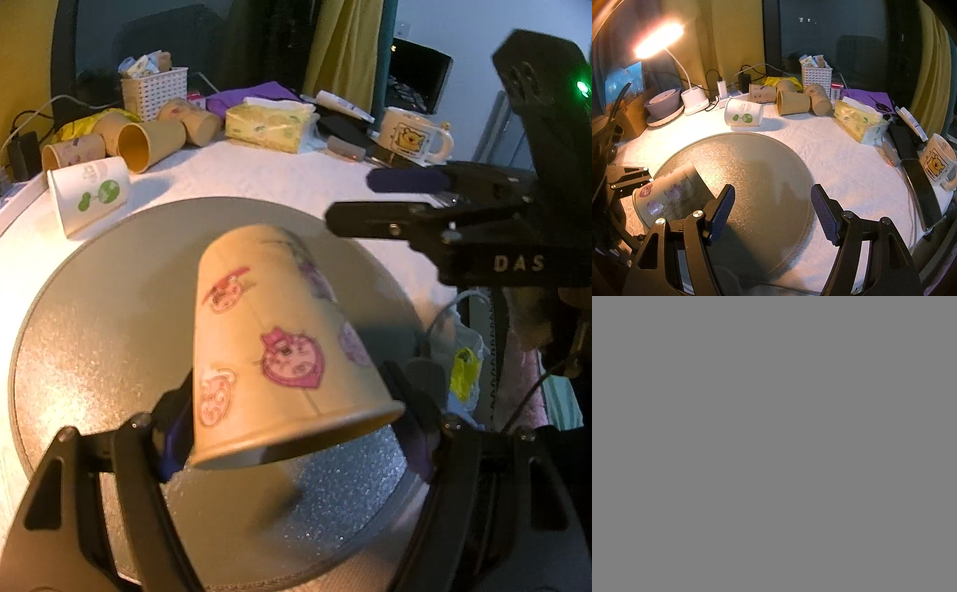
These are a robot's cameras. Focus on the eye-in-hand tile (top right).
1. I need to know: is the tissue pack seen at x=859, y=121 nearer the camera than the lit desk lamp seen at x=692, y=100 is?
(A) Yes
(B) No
(A) Yes
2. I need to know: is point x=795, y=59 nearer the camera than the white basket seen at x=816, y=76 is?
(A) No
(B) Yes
(A) No
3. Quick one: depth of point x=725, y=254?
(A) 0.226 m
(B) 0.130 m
(B) 0.130 m
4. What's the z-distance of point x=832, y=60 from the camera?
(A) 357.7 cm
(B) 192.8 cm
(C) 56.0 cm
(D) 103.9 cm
(C) 56.0 cm
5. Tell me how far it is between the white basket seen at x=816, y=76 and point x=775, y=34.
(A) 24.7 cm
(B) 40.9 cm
(A) 24.7 cm
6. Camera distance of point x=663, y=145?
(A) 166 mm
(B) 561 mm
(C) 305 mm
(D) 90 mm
(C) 305 mm
